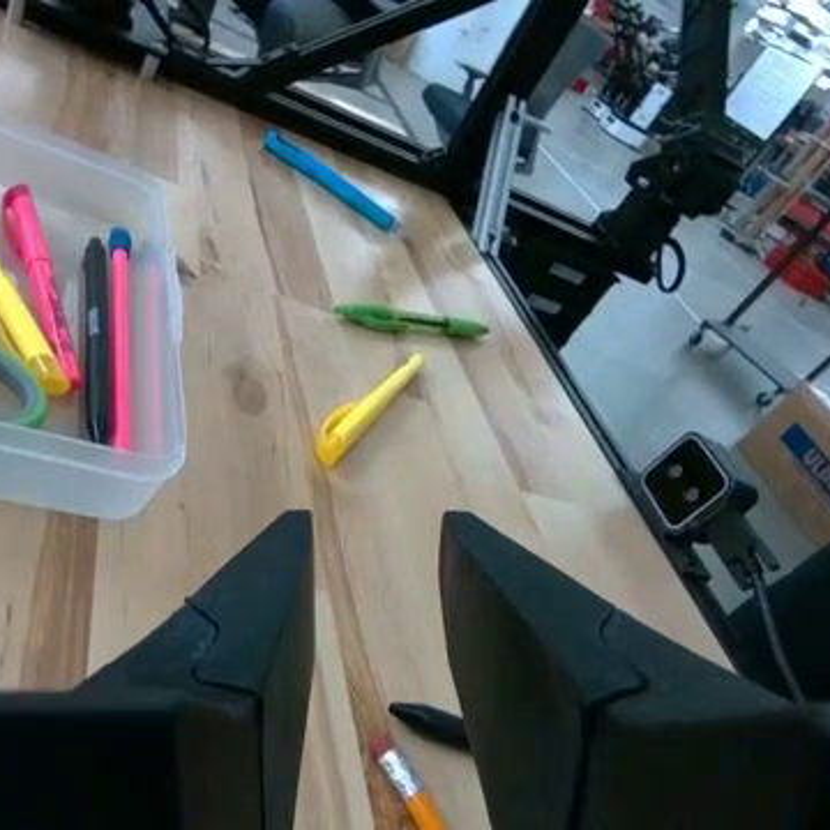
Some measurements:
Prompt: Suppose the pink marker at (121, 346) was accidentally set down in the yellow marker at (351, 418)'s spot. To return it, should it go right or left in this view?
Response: left

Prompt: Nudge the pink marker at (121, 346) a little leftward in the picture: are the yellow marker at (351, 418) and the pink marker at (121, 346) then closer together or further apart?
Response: further apart

